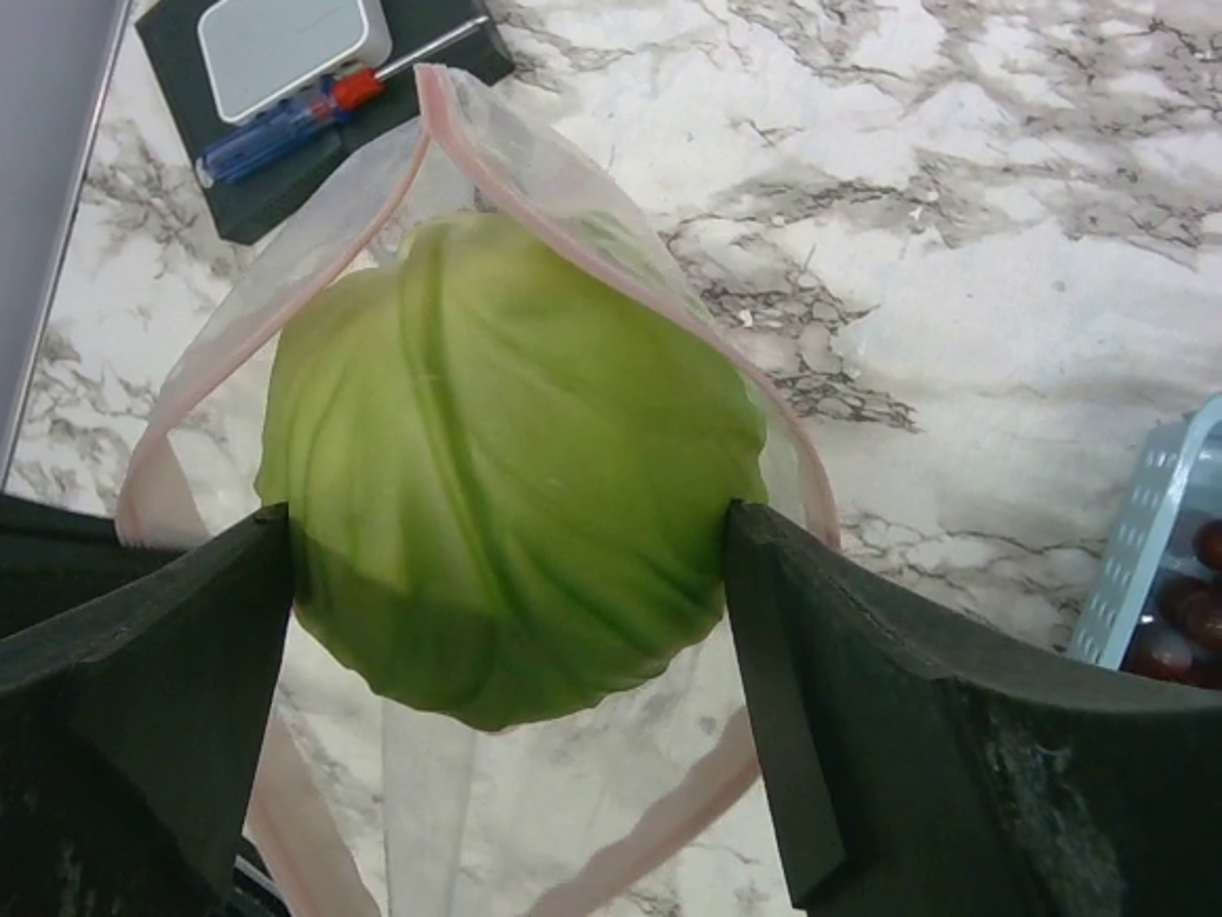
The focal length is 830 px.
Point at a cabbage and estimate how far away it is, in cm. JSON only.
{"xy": [508, 458], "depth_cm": 13.2}
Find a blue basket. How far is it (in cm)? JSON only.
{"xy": [1176, 479], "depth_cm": 26.2}
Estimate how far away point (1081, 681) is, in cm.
6.8
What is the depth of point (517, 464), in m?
0.132
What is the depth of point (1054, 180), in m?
0.344
